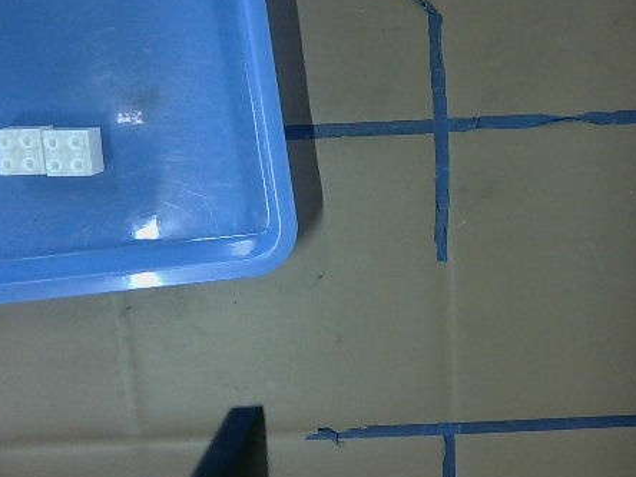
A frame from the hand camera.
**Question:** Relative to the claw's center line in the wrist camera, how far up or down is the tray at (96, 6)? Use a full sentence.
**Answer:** In the wrist camera image, the vertical offset of the tray from the gripper's pointing line is 0.142 m up.

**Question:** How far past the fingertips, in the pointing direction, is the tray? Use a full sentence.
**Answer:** Projected onto the approach axis, the distance from the fingertips to the tray comes to 0.318 m.

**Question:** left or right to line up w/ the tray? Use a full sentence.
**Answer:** Relative to the gripper, the tray is on the left.

